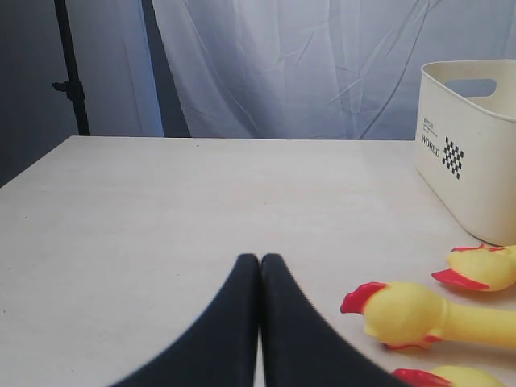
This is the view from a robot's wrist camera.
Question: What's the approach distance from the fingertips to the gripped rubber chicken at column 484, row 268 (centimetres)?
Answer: The gripped rubber chicken at column 484, row 268: 19.7 cm.

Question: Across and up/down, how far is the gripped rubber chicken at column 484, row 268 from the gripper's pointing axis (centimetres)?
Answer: Aligning the claw with the gripped rubber chicken at column 484, row 268 in the end effector's frame takes 19.6 cm to the right and 12.5 cm down.

